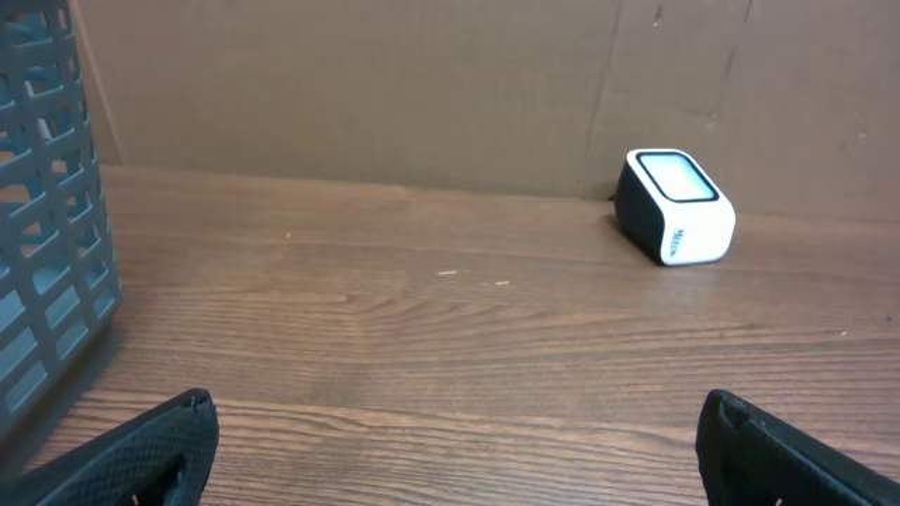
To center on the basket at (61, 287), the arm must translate left.
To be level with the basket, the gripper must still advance fifteen centimetres.
